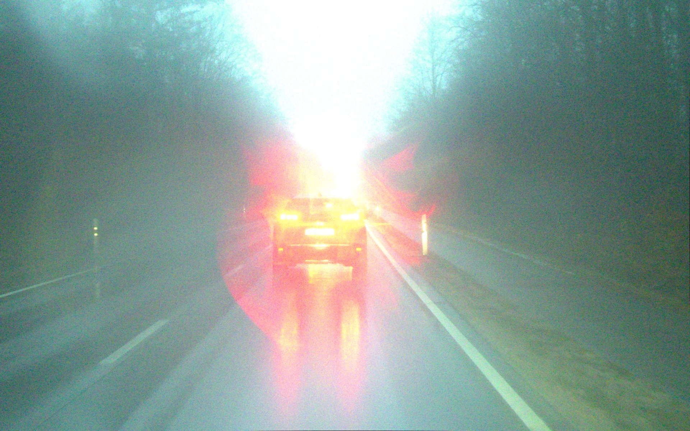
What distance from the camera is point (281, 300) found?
21.6 meters

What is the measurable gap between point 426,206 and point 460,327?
17.7 metres

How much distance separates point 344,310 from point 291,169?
264cm

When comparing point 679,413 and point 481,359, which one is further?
point 481,359

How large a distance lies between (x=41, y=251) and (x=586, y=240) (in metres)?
19.6

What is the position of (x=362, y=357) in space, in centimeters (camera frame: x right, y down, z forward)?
(35, 255, 2152)

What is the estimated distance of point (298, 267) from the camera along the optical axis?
2163 centimetres

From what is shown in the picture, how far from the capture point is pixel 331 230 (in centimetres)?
2157

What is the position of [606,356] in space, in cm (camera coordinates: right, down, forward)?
(264, 145, 1237)

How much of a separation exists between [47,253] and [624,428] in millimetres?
36553

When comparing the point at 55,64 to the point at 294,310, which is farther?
the point at 55,64

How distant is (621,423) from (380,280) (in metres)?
13.2

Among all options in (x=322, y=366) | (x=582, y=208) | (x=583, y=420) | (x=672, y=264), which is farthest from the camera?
(x=582, y=208)

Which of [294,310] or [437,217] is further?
[437,217]

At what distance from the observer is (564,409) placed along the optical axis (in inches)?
360

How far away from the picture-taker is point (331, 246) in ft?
70.9

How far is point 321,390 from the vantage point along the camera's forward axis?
21.4m

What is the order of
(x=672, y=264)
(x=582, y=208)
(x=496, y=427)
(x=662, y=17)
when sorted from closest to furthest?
(x=496, y=427) → (x=672, y=264) → (x=662, y=17) → (x=582, y=208)

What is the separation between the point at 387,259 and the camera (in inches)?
851

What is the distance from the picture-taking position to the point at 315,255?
2169 centimetres

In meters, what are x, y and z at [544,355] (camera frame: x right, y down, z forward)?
(1.99, 1.41, 12.11)

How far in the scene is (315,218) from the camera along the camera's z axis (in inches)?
850

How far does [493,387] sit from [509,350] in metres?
2.60
